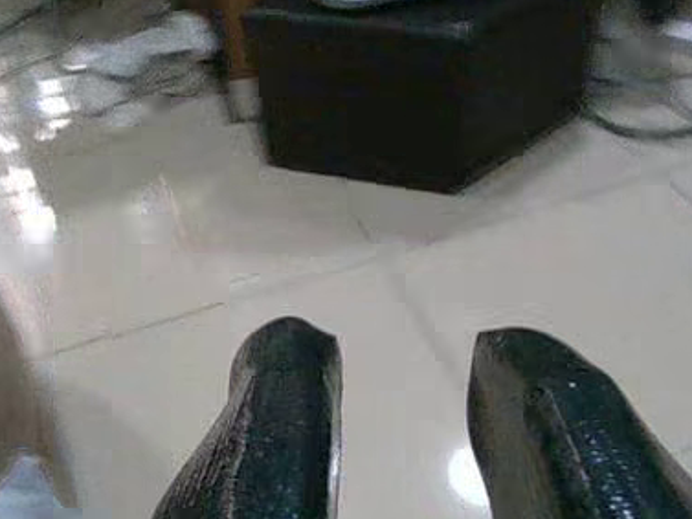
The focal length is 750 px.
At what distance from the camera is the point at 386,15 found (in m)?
1.087

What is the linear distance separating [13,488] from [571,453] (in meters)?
0.543

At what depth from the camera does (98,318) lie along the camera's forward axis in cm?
109.4

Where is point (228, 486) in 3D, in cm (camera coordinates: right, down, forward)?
(-1.0, 1.9, 6.2)

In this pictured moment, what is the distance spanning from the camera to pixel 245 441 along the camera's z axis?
6.7 cm

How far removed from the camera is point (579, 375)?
0.076 m

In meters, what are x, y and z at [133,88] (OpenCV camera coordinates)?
(-0.420, -0.334, 1.493)

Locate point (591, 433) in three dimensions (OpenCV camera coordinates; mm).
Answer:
(22, 16, 67)

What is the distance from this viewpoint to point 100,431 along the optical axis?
94.7cm

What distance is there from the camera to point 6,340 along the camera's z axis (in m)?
0.752

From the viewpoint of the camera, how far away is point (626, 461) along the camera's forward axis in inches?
2.52

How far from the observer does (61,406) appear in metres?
0.980

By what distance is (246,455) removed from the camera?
2.55 inches
